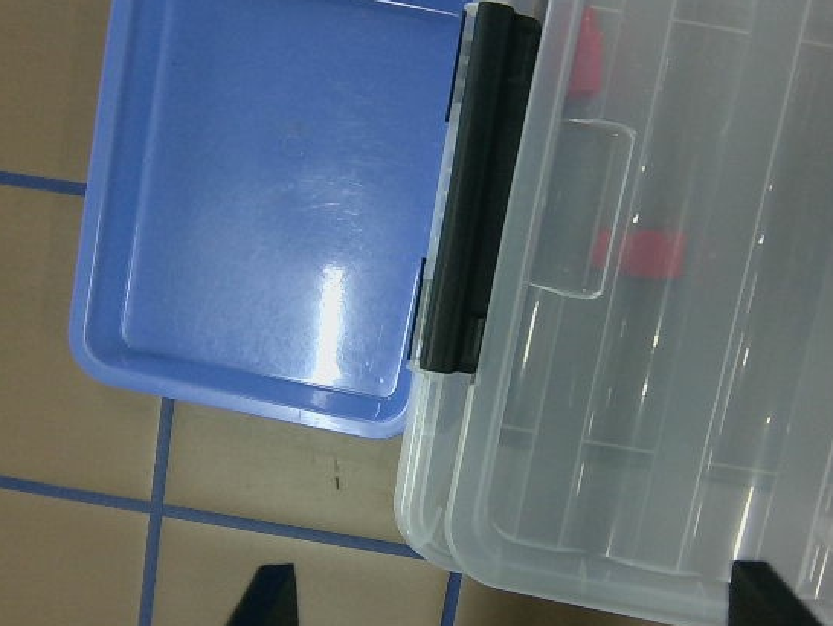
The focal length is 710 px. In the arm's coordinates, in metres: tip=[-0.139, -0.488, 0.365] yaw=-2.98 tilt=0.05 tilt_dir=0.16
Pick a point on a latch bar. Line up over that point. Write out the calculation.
Latch bar: at (473, 206)
Spot straight below the gripper: (504, 340)
Gap right in the picture: about -0.017 m
Gap up in the picture: about 0.091 m
Picture right, in the arm's axes = (cos(yaw), sin(yaw)) = (cos(-2.98), sin(-2.98)) = (-0.987, -0.161)
Picture up, in the arm's axes = (-sin(yaw), cos(yaw)) = (0.161, -0.987)
Move = gap right * picture right + gap up * picture up = -0.017 * (-0.987, -0.161) + 0.091 * (0.161, -0.987) = (0.031, -0.087) m
Goal = tip + move = (-0.139, -0.488) + (0.031, -0.087) = (-0.108, -0.575) m
Distance to move = sqrt(0.031^2 + (-0.087)^2) = 0.092 m
Lined up before moving (within 0.02 m)? 0.092 >= 0.02, so no
